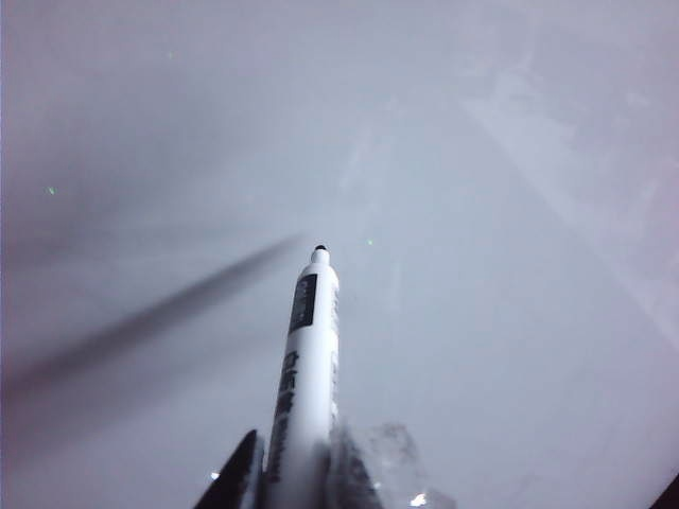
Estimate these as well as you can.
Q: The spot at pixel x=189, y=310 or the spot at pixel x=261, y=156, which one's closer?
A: the spot at pixel x=261, y=156
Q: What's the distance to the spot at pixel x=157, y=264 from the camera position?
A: roughly 22 centimeters
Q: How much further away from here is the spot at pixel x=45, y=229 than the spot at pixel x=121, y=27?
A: roughly 4 centimeters
